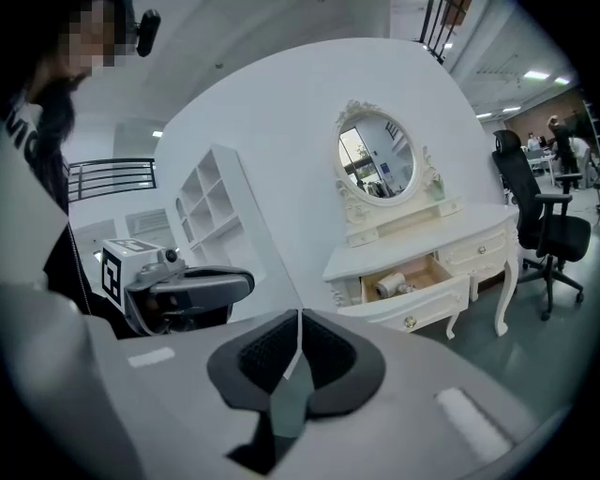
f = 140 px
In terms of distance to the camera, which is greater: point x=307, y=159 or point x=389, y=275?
point x=307, y=159
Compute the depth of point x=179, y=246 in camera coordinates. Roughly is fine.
195 centimetres
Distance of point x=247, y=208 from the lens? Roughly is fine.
105 centimetres
